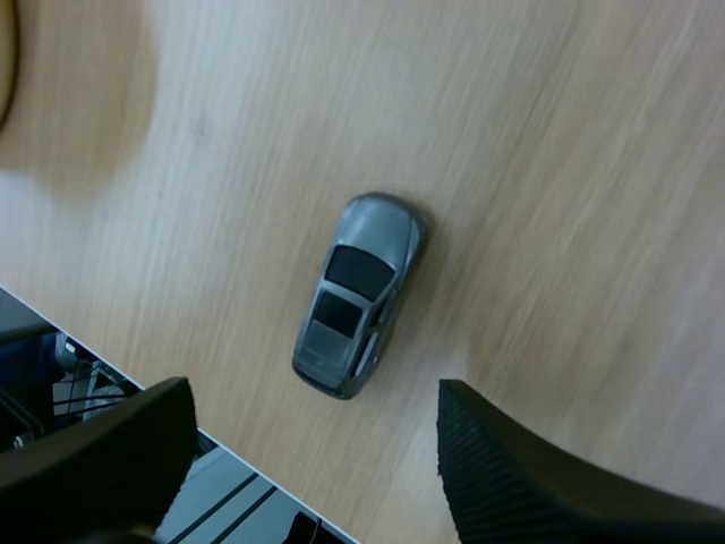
Depth estimate for the small grey toy car seen at <360, 292>, please.
[1] 350 mm
[2] 215 mm
[3] 569 mm
[4] 132 mm

[4] 132 mm

Depth estimate for the surface at <332, 348>, please.
[1] 229 mm
[2] 49 mm
[3] 82 mm
[4] 137 mm

[4] 137 mm

Depth estimate for the surface at <99, 491>, please.
[1] 158 mm
[2] 76 mm
[3] 329 mm

[2] 76 mm

Depth estimate for the surface at <687, 419>, please.
[1] 116 mm
[2] 169 mm
[3] 356 mm
[4] 245 mm

[1] 116 mm

Depth estimate for the surface at <139, 197>, please.
[1] 365 mm
[2] 190 mm
[3] 99 mm
[4] 51 mm

[2] 190 mm

Depth estimate for the surface at <530, 112>, please.
[1] 194 mm
[2] 122 mm

[2] 122 mm

Has the surface at <523, 193> got more than 160 mm of space between it and the camera?
[1] No
[2] Yes

[1] No

